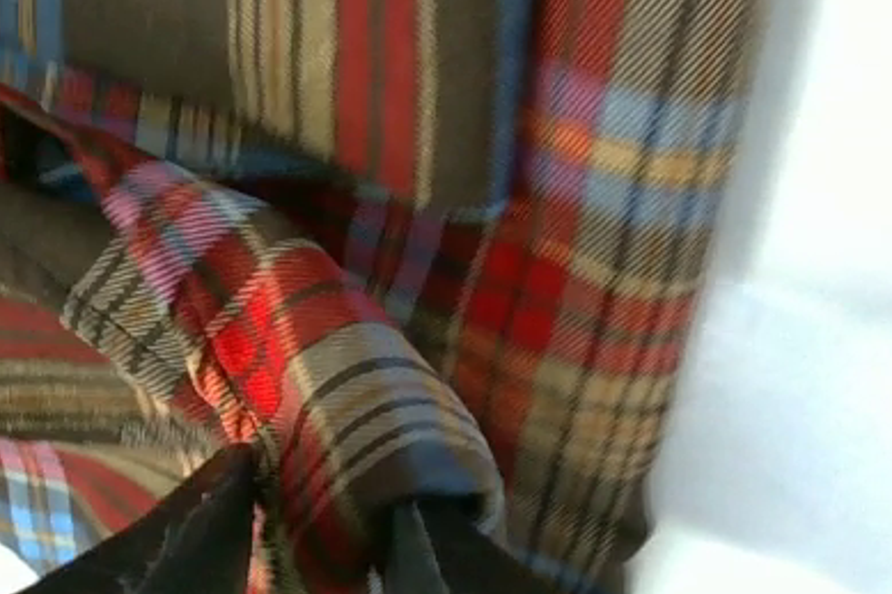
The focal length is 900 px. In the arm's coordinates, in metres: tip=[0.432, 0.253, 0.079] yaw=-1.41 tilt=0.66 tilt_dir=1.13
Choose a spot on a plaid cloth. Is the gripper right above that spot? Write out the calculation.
Plaid cloth: pixel (434, 290)
Spot straight below the gripper: (471, 330)
Offset right in the picture ≈ 0.002 m
Offset up in the picture ≈ 0.018 m
Picture right, in the arm's axes = (cos(yaw), sin(yaw)) = (cos(-1.41), sin(-1.41)) = (0.160, -0.987)
Picture up, in the arm's axes = (-sin(yaw), cos(yaw)) = (0.987, 0.160)
Move = offset right × picture right + offset up × picture up = 0.002 × (0.160, -0.987) + 0.018 × (0.987, 0.160) = (0.018, 0.001) m
Goal = tip + move = (0.432, 0.253) + (0.018, 0.001) = (0.450, 0.254) m
Distance to move = √(0.018² + 0.001²) = 0.018 m
Lined up (within 0.02 m)? 0.018 < 0.02, so yes
